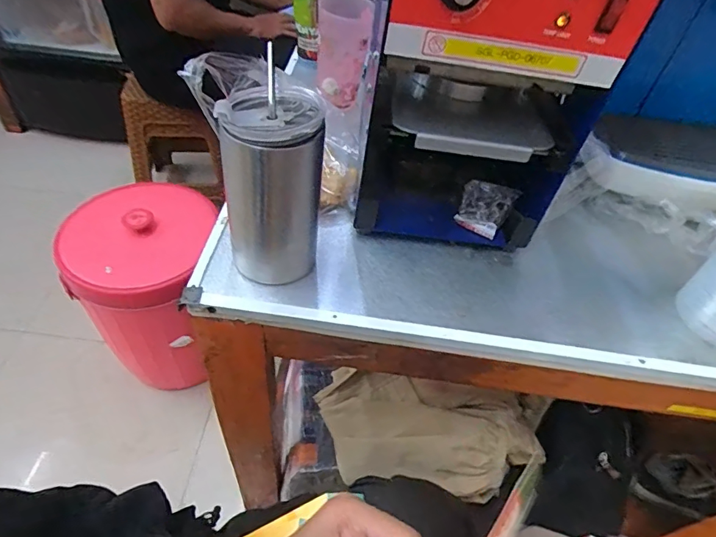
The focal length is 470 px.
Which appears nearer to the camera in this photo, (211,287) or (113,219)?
(211,287)

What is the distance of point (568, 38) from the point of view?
0.363 m

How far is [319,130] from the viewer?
0.373m

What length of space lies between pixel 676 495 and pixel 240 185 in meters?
1.176

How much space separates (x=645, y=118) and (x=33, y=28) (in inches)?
100.61

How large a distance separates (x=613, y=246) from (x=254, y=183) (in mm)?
446

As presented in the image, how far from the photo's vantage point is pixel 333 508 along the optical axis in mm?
248

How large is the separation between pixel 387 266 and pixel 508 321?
13.7 centimetres

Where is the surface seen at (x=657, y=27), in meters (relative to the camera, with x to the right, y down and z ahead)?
(0.328, -0.264, 0.512)

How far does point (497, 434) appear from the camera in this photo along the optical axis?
2.287ft

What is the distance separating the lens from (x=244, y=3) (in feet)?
5.279

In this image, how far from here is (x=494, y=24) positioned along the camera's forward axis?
363 mm

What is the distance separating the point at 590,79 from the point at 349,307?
29.1 centimetres

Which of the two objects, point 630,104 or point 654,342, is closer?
point 654,342

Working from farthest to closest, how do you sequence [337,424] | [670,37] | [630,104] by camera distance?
[337,424], [630,104], [670,37]

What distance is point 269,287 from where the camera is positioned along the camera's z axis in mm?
472

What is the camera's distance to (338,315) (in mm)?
456

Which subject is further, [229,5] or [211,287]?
[229,5]

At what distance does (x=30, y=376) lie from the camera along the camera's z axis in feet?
4.867

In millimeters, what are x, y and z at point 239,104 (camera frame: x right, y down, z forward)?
(-99, -138, 392)

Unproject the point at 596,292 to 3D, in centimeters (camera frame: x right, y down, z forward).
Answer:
(27.1, 2.7, 53.2)

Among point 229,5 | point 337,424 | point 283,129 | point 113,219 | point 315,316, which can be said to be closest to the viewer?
point 283,129

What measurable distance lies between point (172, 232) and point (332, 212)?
651 millimetres
